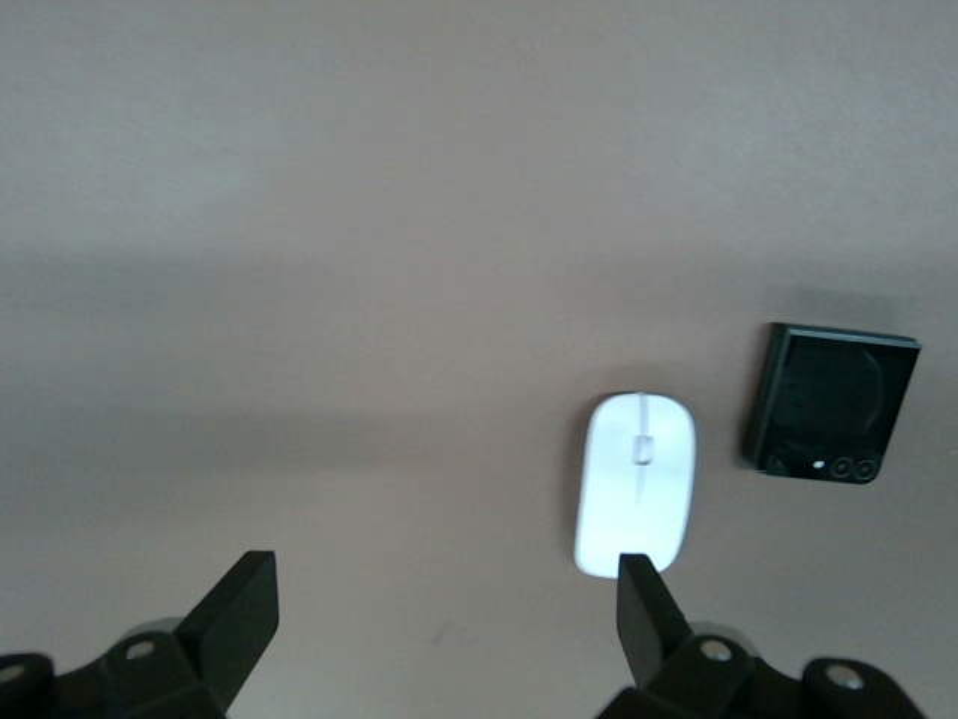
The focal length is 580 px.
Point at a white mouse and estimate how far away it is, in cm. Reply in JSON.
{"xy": [639, 442], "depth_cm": 30.0}
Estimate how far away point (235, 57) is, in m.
0.27
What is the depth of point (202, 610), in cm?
11.9
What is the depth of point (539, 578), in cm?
34.6
